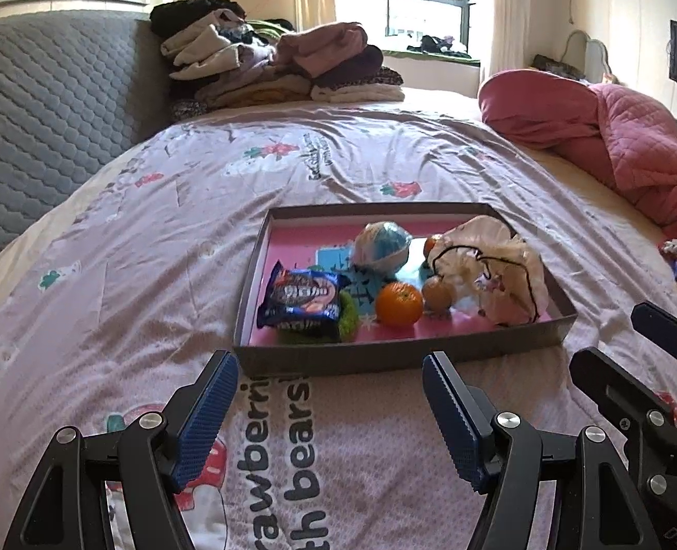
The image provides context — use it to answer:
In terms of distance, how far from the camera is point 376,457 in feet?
0.606

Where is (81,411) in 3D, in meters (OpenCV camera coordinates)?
(-0.213, 0.114, 0.183)

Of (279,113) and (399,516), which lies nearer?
(399,516)

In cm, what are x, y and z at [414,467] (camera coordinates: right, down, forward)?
(5.0, 12.6, 17.8)

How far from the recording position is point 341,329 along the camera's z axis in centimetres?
25.0

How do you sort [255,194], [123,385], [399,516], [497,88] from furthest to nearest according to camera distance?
[497,88] → [255,194] → [123,385] → [399,516]

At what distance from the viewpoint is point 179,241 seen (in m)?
0.382

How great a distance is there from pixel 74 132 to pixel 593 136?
1.416m

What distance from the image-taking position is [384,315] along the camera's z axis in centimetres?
26.2

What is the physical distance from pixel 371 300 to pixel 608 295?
0.293 m

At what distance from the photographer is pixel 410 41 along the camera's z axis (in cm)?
245.3

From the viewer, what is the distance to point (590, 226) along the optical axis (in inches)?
15.73

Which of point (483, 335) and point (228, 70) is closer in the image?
point (483, 335)

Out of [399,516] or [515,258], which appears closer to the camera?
[399,516]

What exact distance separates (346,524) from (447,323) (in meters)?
0.189

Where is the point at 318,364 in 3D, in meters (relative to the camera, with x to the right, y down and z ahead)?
(-0.015, 0.068, 0.235)

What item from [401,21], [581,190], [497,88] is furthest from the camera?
[401,21]

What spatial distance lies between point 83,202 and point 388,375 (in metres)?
0.664

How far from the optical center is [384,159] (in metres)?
0.597

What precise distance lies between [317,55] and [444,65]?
2.009m

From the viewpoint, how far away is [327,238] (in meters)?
0.390

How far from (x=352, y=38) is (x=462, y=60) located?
6.648ft

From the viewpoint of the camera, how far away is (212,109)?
1.125m
